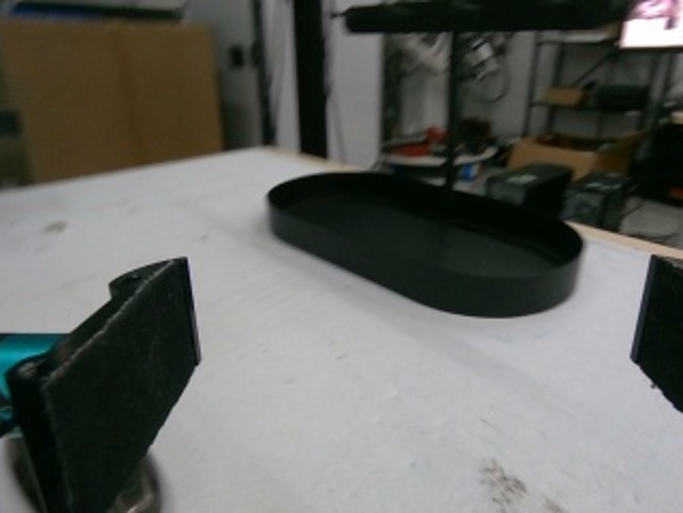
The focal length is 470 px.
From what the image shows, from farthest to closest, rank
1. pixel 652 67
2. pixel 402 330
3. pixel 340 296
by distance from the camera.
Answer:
pixel 652 67
pixel 340 296
pixel 402 330

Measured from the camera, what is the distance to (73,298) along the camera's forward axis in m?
0.331

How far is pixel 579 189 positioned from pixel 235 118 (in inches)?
57.44

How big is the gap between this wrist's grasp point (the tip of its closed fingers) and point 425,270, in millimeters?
195

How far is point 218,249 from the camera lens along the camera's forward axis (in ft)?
1.328

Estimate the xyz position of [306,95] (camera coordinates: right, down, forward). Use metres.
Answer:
(-0.111, -0.517, 1.494)

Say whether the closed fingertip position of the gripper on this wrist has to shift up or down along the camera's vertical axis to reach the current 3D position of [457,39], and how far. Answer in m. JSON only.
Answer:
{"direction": "up", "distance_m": 0.182}

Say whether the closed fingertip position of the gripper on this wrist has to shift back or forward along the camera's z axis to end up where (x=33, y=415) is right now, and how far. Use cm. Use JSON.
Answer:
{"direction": "back", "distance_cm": 5.6}

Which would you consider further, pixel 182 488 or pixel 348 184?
pixel 348 184

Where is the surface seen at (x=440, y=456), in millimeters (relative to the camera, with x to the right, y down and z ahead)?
(42, 85, 194)

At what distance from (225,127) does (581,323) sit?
6.862 ft

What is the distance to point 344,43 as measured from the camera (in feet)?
6.972

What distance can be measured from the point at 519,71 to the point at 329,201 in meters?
2.904

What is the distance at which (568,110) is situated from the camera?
2.678m

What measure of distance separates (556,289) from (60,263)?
1.244 feet

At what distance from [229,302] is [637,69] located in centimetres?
289.2

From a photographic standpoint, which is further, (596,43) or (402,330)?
(596,43)

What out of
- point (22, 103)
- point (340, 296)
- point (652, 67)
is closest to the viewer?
point (340, 296)

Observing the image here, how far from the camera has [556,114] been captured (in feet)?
9.172

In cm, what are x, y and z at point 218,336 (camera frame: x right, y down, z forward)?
(-7.4, 4.8, 28.5)

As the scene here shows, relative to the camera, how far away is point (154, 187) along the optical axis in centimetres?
59.3

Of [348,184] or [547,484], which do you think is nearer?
[547,484]

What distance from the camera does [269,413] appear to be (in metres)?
0.223

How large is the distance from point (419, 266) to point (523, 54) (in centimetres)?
307.7

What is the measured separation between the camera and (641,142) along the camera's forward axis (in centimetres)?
241.9

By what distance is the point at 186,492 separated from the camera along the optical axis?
7.31 inches

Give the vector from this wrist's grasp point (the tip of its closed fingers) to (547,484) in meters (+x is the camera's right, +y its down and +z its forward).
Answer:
(0.067, 0.084, 0.067)
